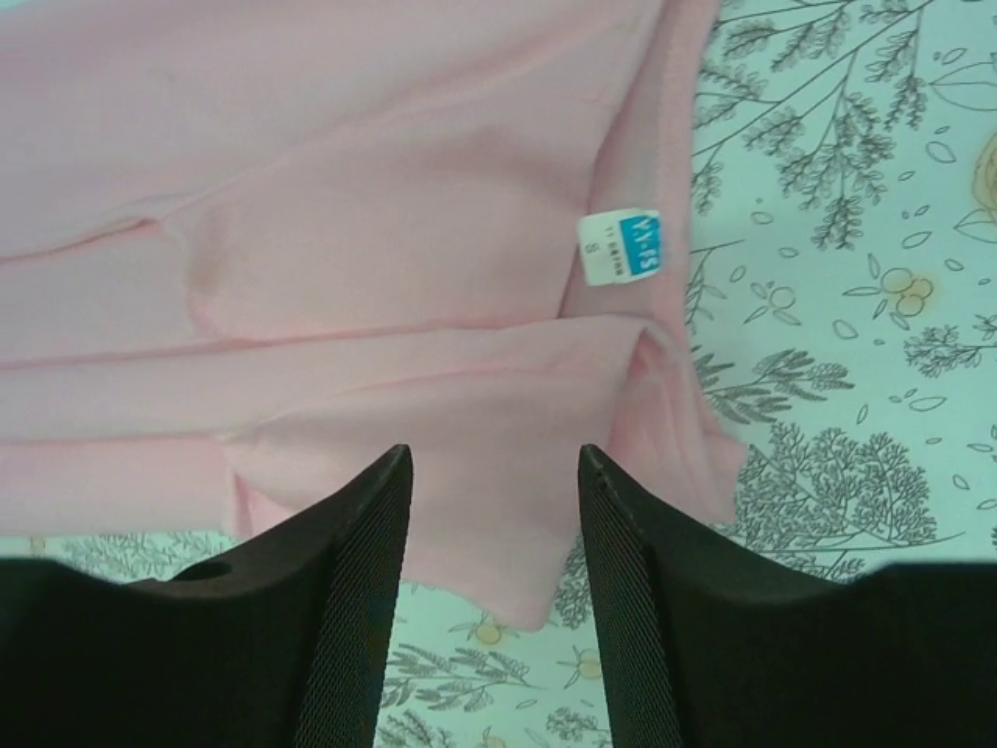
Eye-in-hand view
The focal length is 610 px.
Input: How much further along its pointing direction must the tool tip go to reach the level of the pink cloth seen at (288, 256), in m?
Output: 0.123
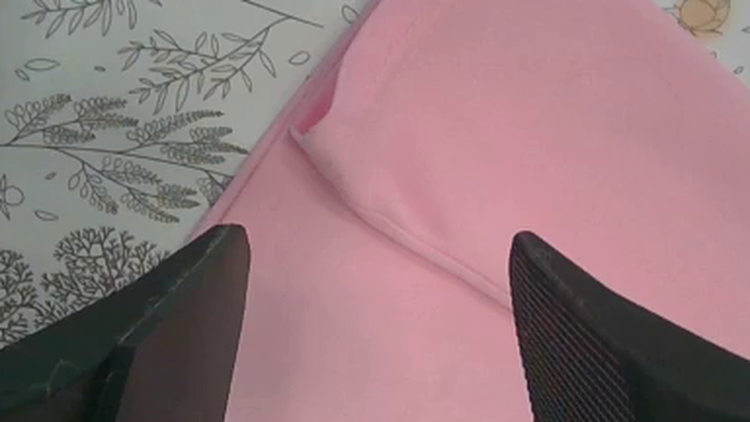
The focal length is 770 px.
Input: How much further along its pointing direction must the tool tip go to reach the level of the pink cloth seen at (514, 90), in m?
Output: 0.094
